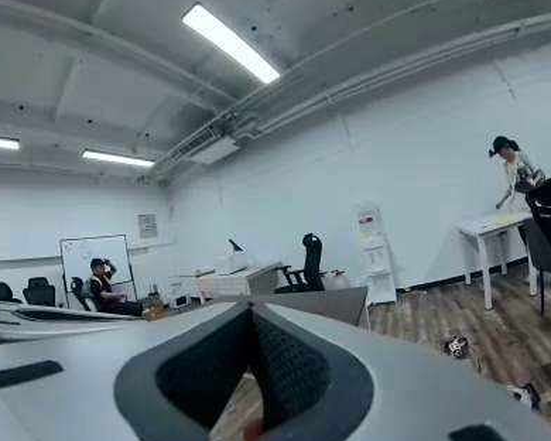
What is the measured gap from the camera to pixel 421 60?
6.307ft

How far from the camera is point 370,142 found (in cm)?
272.8

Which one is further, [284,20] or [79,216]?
[79,216]

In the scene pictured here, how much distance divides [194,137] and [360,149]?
8.304ft

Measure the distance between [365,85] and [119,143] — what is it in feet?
12.422

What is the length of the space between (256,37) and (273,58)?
45.6 cm

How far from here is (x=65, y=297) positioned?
2.445 m

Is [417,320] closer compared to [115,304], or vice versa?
[417,320]

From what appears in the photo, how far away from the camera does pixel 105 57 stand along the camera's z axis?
4.755 ft

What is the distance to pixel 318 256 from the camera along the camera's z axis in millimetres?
2530

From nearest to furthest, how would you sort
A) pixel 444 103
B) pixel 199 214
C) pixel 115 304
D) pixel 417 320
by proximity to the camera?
1. pixel 417 320
2. pixel 444 103
3. pixel 115 304
4. pixel 199 214

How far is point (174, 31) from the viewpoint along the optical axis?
5.596 feet

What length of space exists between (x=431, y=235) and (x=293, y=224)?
1929 millimetres

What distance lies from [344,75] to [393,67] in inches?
32.78

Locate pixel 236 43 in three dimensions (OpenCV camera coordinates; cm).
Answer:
(-29.9, -149.1, 144.2)

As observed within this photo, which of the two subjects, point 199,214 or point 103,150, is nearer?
point 103,150

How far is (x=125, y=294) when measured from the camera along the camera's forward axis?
8.469ft

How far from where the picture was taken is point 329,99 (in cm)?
250.1

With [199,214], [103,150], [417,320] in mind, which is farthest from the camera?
[199,214]

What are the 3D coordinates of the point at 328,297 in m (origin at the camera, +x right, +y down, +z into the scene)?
(0.306, 0.443, 1.201)

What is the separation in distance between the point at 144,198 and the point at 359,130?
448.9cm

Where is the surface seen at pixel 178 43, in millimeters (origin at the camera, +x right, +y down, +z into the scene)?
(-1100, -2076, 1873)

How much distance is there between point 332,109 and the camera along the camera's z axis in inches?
116.15
